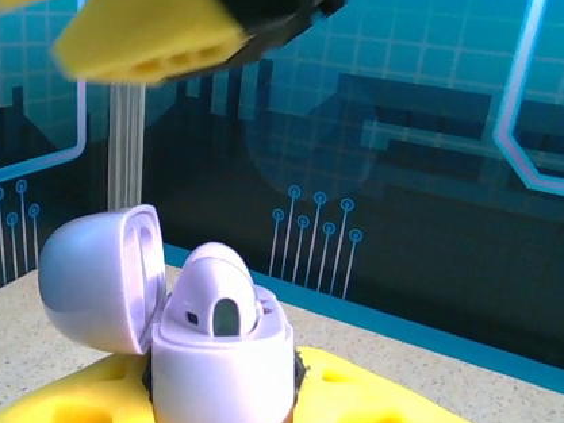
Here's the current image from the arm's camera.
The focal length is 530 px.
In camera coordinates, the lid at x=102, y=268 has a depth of 7.3cm.
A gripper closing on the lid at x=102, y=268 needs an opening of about 2.0cm.
